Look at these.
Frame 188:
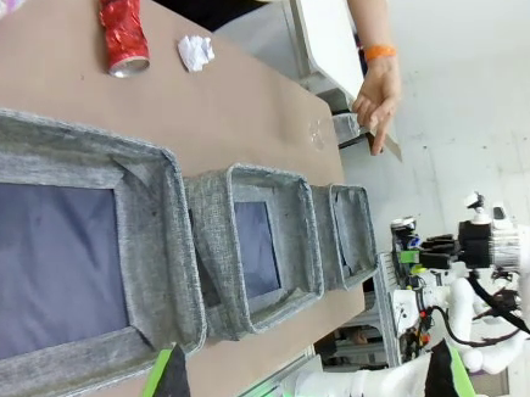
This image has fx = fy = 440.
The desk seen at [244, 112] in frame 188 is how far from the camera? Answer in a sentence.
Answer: The desk seen at [244, 112] in frame 188 lies at roughly 0.81 m from the camera.
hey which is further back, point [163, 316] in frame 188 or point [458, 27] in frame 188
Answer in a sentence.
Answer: Ranking point [163, 316] in frame 188 and point [458, 27] in frame 188 by depth, the farther comes out as point [458, 27] in frame 188.
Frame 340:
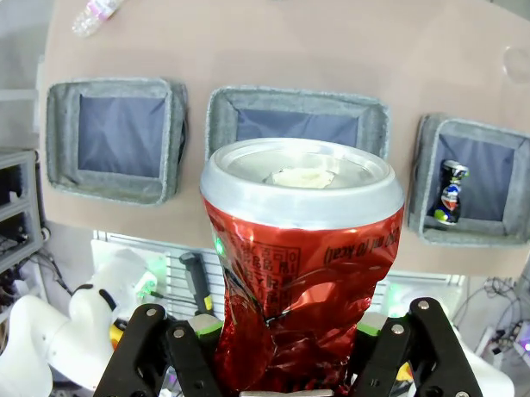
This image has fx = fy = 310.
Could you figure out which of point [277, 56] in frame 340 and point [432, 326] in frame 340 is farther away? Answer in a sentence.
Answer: Of point [277, 56] in frame 340 and point [432, 326] in frame 340, the camera is farther from point [277, 56] in frame 340.
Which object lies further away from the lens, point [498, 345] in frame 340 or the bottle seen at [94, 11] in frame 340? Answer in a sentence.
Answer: Depth comparison of point [498, 345] in frame 340 and the bottle seen at [94, 11] in frame 340: the farther is point [498, 345] in frame 340.
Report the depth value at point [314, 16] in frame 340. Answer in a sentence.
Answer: The estimated depth of point [314, 16] in frame 340 from the camera is 0.49 m.
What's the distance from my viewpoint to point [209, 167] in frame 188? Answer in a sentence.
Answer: The camera is separated from point [209, 167] in frame 188 by 0.68 m.
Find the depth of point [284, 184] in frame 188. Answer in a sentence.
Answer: The range from the camera to point [284, 184] in frame 188 is 0.78 m.
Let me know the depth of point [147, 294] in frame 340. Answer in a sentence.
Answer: Looking through the camera, point [147, 294] in frame 340 is about 0.78 m away.
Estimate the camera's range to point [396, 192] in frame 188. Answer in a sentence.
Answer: Point [396, 192] in frame 188 is at a depth of 3.73 m.
